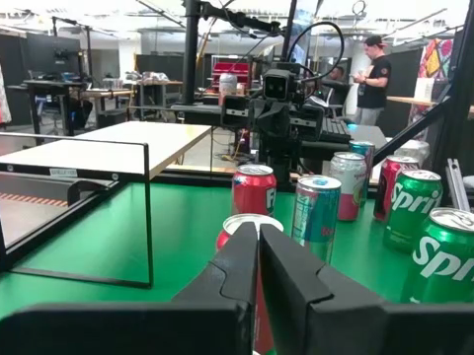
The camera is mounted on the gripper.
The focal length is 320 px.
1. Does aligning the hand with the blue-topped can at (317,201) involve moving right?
Yep.
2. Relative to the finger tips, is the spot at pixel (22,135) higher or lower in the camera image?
Higher.
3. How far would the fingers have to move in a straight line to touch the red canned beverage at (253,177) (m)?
0.346 m.
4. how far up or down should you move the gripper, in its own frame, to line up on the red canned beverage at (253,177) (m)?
0.096 m down.
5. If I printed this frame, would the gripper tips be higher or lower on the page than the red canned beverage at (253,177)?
Lower.
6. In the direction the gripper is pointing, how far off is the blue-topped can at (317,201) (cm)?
24.5 cm.
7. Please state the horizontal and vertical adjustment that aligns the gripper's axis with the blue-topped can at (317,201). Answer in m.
0.092 m right, 0.095 m down.
